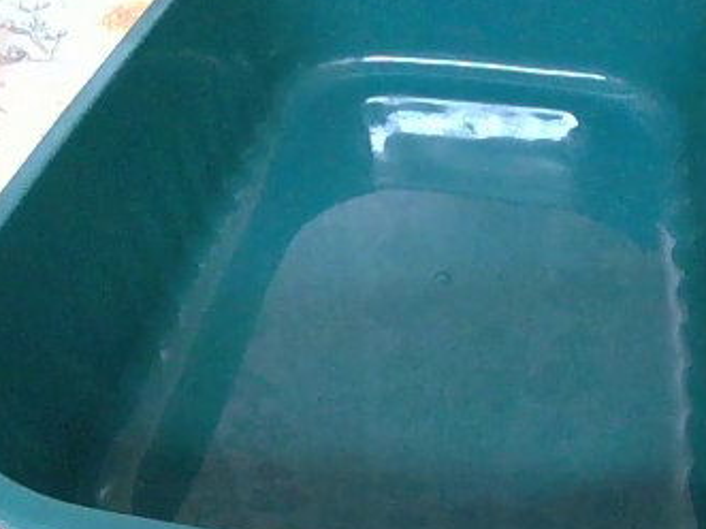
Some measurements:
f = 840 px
In this image, the depth of pixel column 65, row 436 is roughly 7.4 in.
The image puts pixel column 555, row 346 at a depth of 8.5 in.
The scene depth at pixel column 50, row 171 is 7.2 in.
